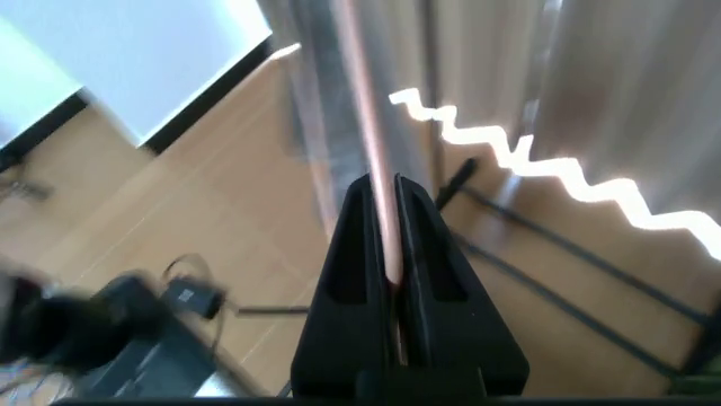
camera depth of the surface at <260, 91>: 67.9 in
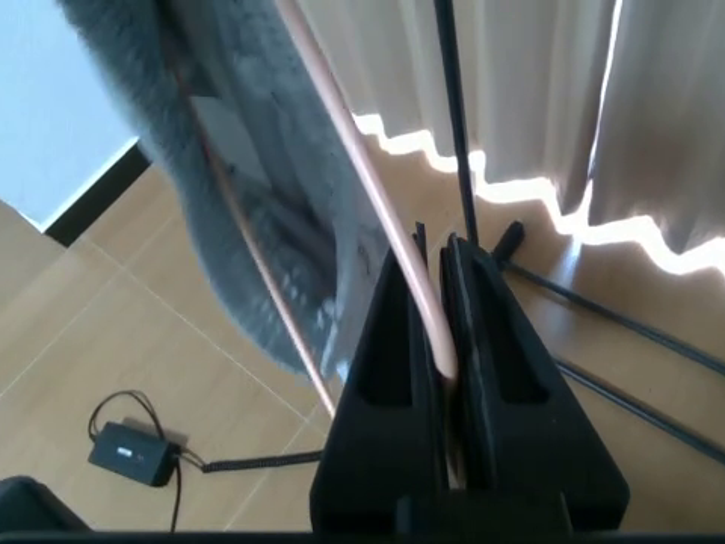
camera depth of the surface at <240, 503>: 43.7 in
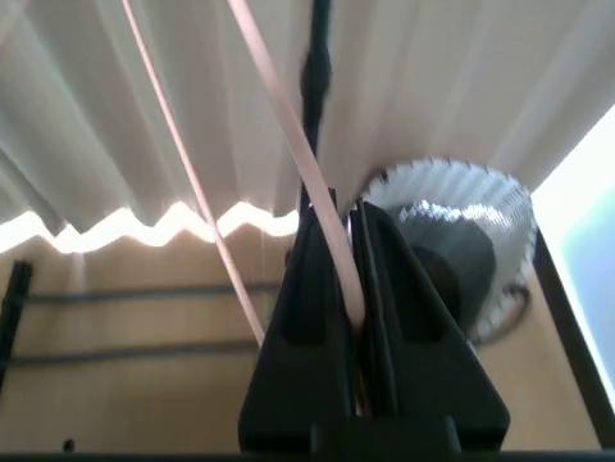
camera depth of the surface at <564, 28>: 30.9 in
